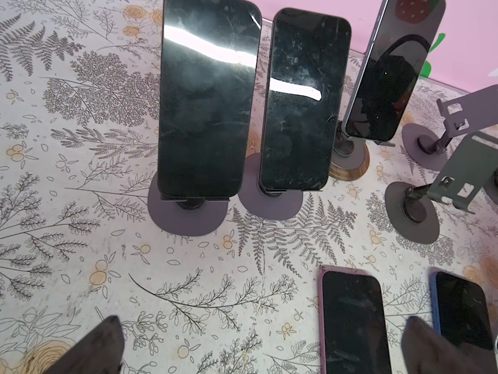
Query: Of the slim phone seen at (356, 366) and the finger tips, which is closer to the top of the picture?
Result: The finger tips
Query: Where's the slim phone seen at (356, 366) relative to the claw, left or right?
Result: Right
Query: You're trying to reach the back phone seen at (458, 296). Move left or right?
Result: Right
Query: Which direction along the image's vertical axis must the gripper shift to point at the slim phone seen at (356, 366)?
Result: Down
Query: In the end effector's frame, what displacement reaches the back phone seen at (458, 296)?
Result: 232 mm right; 189 mm down; 173 mm forward
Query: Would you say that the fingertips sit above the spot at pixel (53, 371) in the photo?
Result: Yes
